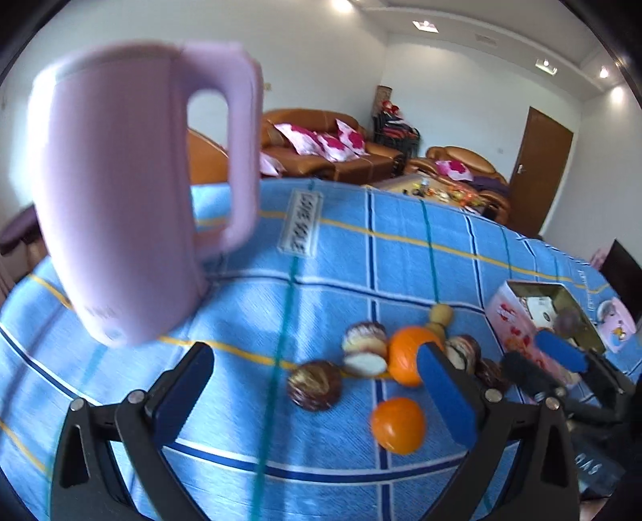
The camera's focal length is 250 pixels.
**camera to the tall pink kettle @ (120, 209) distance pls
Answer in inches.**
roughly 4 inches

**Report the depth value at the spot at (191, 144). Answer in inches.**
roughly 31 inches

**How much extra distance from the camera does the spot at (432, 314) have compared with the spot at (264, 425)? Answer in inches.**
roughly 3 inches

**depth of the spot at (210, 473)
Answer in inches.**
roughly 4 inches

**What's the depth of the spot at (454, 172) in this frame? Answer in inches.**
roughly 105 inches

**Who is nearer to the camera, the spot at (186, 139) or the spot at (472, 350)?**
the spot at (186, 139)

